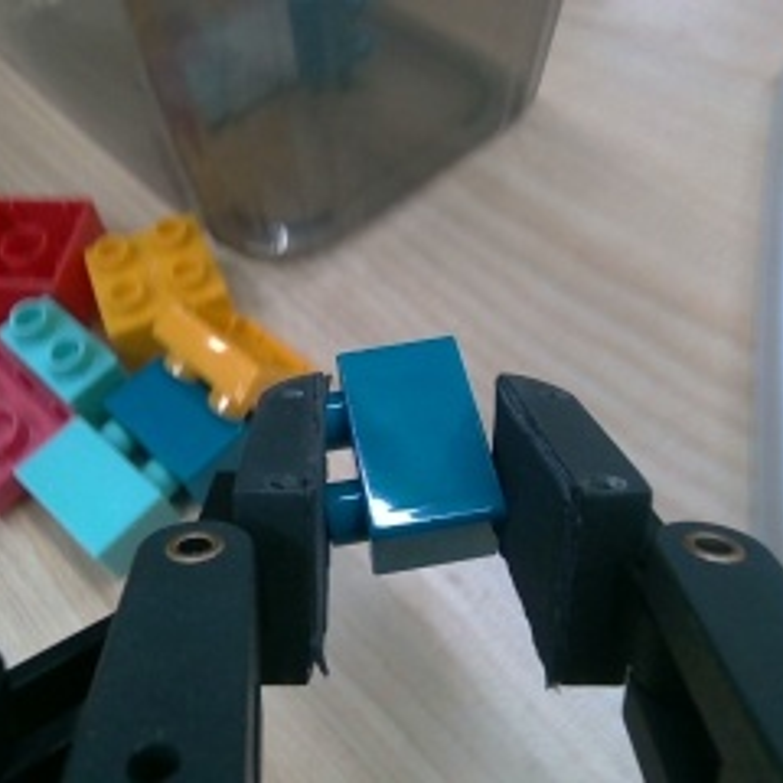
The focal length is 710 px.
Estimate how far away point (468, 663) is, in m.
0.145
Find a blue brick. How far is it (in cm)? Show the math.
Location: (435, 497)
Opposite edges: (358, 464), (483, 442)
Span in pixels = sqrt((483 - 358)^2 + (464 - 442)^2) = 127 px
Physical span: about 1.8 cm
Depth = focal length * physical span / span in pixels = 710 * 1.8 / 127 = 10.1 cm
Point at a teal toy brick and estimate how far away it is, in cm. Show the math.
Location: (102, 497)
Opposite edges: (64, 527), (129, 463)
Span in pixels = sqrt((129 - 64)^2 + (527 - 463)^2) = 91 px
Physical span: about 1.9 cm
Depth = focal length * physical span / span in pixels = 710 * 1.9 / 91 = 14.8 cm
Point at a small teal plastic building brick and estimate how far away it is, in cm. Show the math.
Location: (47, 337)
Opposite edges: (14, 307), (107, 395)
Span in pixels = sqrt((107 - 14)^2 + (395 - 307)^2) = 128 px
Physical span: about 3.3 cm
Depth = focal length * physical span / span in pixels = 710 * 3.3 / 128 = 18.3 cm
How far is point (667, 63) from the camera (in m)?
0.245
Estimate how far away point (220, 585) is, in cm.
6.5
